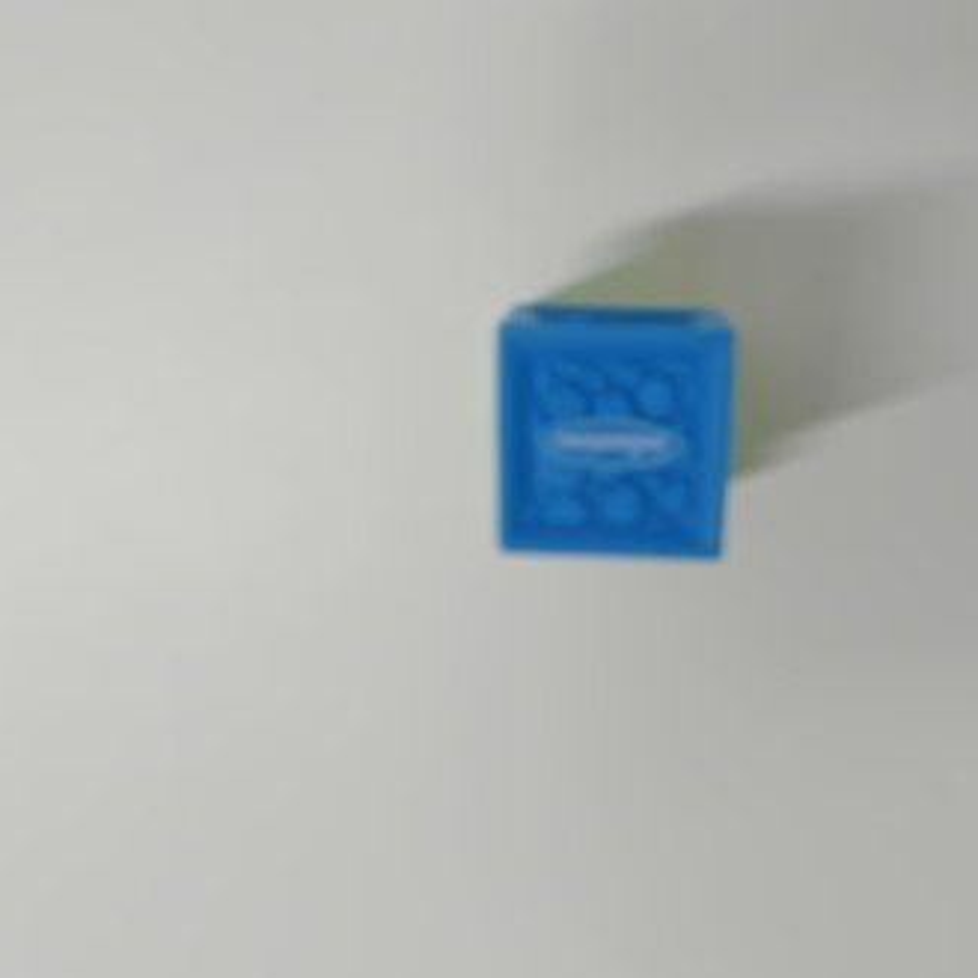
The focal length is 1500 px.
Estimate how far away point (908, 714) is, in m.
0.474
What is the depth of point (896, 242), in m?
0.434
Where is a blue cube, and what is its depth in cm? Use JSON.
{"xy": [616, 393], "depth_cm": 34.4}
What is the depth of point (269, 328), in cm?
44.2
